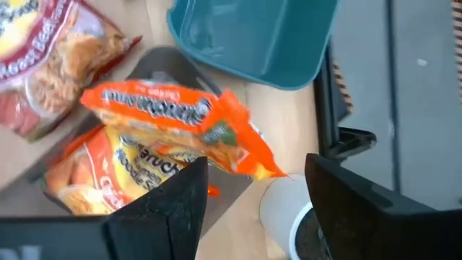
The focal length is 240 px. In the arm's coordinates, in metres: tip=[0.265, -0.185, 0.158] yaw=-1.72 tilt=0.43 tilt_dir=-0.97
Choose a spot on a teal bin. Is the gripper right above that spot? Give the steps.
Teal bin: pixel (253, 36)
Spot straight below the gripper: (193, 136)
Error right in the image ≈ 0.070 m
Error up in the image ≈ 0.118 m
Image right, in the arm's axes = (cos(yaw), sin(yaw)) = (cos(-1.72), sin(-1.72)) = (-0.149, -0.989)
Image up, in the arm's axes = (-sin(yaw), cos(yaw)) = (0.989, -0.149)
Move = error right · image right + error up · image up = 0.070 · (-0.149, -0.989) + 0.118 · (0.989, -0.149) = (0.106, -0.087) m
Goal = tip + move = (0.265, -0.185) + (0.106, -0.087) = (0.371, -0.272) m
Distance to move = √(0.106² + (-0.087)²) = 0.137 m
Lined up (within 0.02 m)? 0.137 ≥ 0.02, so no
